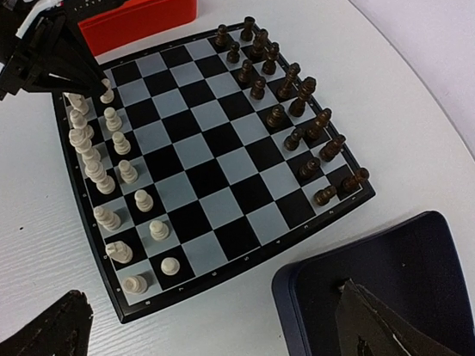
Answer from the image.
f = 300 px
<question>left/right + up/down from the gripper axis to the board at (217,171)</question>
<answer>right by 0.4 cm, then down by 4.8 cm</answer>
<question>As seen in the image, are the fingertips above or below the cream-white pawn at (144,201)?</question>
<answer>below</answer>
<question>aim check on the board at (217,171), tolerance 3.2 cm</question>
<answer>nope</answer>
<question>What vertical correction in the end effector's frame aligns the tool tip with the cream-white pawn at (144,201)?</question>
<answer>down by 5.3 cm</answer>
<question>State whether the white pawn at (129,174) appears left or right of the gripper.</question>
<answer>left</answer>
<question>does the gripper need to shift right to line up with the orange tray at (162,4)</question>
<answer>nope</answer>
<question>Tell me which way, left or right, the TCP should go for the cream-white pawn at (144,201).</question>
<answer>left</answer>
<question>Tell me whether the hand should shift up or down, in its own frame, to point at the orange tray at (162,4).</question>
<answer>up</answer>
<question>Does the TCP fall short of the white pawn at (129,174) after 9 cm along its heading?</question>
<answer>yep</answer>
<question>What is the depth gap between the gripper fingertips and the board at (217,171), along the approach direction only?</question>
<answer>18.9 cm</answer>
